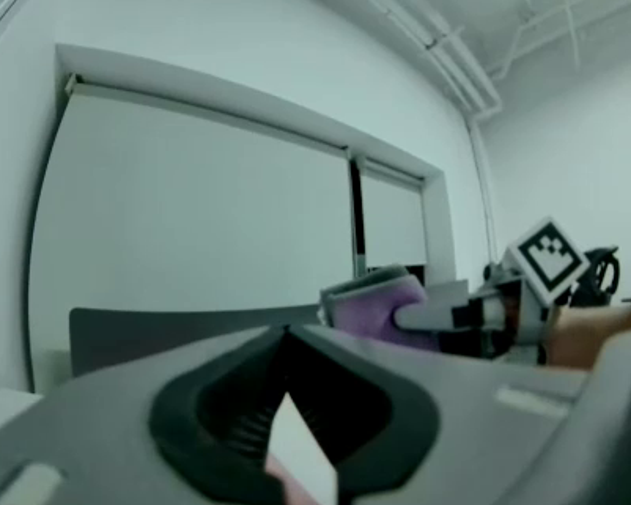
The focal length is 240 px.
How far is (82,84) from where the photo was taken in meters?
0.46

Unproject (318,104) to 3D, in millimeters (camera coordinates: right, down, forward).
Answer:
(33, -663, 948)

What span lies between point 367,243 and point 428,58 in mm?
2048

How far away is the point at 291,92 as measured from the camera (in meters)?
0.86

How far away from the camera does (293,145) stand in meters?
1.01

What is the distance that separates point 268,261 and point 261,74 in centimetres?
76.6

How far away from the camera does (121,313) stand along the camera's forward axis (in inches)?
18.36

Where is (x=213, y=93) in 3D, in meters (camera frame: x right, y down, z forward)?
(-0.376, -0.602, 0.718)

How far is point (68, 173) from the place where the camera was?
47.1cm

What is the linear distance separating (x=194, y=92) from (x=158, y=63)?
17.4 centimetres

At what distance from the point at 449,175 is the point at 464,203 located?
0.34m

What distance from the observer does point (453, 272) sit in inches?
66.09

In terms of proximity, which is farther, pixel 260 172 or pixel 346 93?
pixel 346 93

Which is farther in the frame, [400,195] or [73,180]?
[400,195]

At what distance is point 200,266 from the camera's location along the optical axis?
2.469 feet

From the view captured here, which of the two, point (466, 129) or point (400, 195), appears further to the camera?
point (466, 129)

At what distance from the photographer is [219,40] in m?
0.66

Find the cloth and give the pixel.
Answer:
(367, 302)
